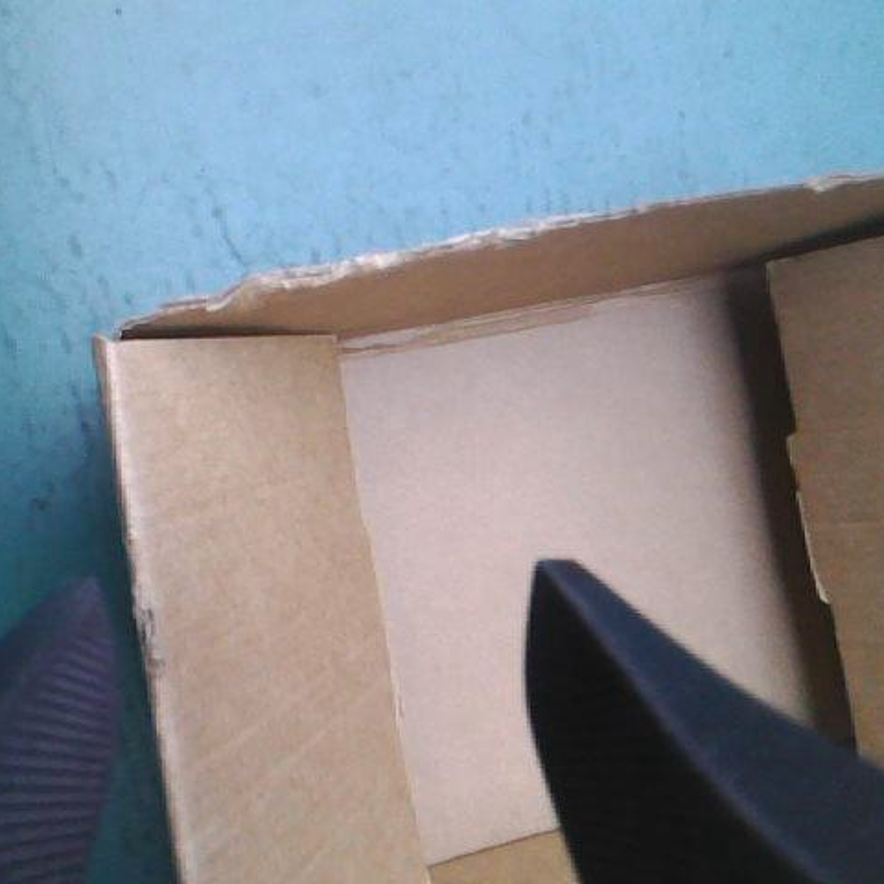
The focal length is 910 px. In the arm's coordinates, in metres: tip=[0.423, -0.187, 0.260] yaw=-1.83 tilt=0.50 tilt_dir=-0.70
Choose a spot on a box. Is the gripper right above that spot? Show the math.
Box: pixel (356, 442)
Spot straight below the gripper: (189, 545)
Gap right in the picture ≈ 0.056 m
Gap up in the picture ≈ 0.032 m
Picture right, in the arm's axes = (cos(yaw), sin(yaw)) = (cos(-1.83), sin(-1.83)) = (-0.256, -0.967)
Picture up, in the arm's axes = (-sin(yaw), cos(yaw)) = (0.967, -0.256)
Move = gap right × picture right + gap up × picture up = 0.056 × (-0.256, -0.967) + 0.032 × (0.967, -0.256) = (0.017, -0.062) m
Goal = tip + move = (0.423, -0.187) + (0.017, -0.062) = (0.440, -0.249) m
Distance to move = √(0.017² + (-0.062)²) = 0.064 m
Lined up (within 0.02 m)? 0.064 ≥ 0.02, so no
